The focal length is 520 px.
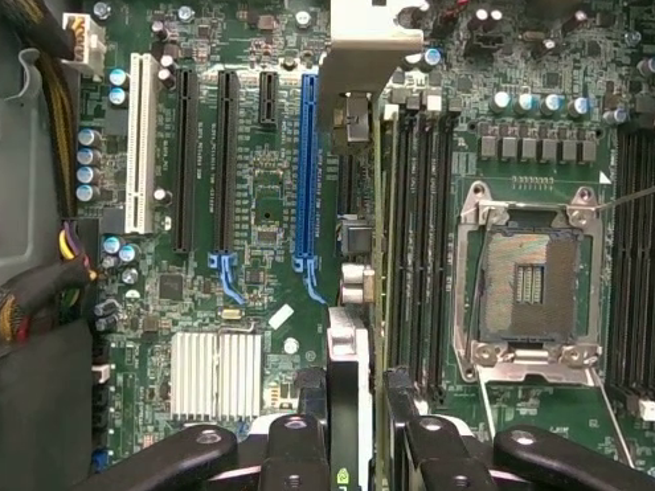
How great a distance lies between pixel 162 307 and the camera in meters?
0.263

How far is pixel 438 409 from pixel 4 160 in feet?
0.761

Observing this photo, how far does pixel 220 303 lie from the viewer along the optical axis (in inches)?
10.41

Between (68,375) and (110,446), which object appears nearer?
(68,375)

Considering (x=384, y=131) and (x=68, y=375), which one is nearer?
(x=68, y=375)

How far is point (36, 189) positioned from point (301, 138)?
0.409ft

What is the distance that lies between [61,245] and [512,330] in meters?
0.221

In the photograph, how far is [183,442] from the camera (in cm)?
9.9

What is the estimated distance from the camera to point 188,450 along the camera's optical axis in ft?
0.314

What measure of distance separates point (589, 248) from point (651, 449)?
113 millimetres

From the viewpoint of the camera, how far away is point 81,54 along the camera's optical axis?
0.757ft

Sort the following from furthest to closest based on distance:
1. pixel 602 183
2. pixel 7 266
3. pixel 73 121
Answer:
1. pixel 602 183
2. pixel 73 121
3. pixel 7 266

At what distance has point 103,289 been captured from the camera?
0.261 m

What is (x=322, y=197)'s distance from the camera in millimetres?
262

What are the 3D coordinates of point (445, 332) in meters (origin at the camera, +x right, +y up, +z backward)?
(0.060, -0.045, -0.269)

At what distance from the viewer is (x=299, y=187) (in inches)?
10.20

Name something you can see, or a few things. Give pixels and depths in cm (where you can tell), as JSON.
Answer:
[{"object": "heatsink", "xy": [216, 371], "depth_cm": 26.3}, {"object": "card", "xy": [351, 338]}, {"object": "CPU socket", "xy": [533, 279], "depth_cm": 26.9}]

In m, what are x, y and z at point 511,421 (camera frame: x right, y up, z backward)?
(0.096, -0.092, -0.275)
